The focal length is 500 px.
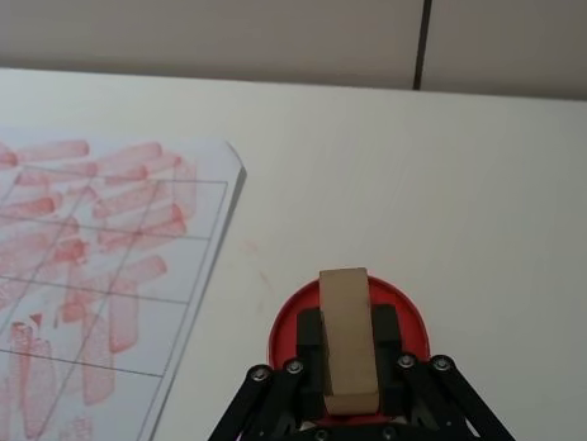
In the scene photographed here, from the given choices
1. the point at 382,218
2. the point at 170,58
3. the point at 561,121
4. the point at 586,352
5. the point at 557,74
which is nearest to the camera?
the point at 586,352

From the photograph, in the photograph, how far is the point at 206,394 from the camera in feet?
0.671

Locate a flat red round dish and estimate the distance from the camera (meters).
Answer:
[407, 304], 0.205 meters

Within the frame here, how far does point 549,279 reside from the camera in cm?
22.1

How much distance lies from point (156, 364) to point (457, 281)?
0.441 feet

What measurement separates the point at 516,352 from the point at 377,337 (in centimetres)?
8.5

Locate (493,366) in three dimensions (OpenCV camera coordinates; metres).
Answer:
(0.082, 0.060, 0.201)

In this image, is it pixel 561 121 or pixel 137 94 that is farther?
pixel 137 94

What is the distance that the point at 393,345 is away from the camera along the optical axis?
153 mm

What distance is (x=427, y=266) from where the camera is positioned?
9.01 inches

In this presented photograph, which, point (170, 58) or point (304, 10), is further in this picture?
point (170, 58)

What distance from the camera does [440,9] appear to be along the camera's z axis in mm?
278

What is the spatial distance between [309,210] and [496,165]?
103mm

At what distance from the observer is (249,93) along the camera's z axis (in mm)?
300

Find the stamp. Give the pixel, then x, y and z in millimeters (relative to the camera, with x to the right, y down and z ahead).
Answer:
[348, 337], at (18, 37, 160)

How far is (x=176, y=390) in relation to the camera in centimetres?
20.6

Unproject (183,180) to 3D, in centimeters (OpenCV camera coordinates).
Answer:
(-5.7, -2.1, 26.5)

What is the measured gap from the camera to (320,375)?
149 millimetres

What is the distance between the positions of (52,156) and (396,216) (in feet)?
0.619
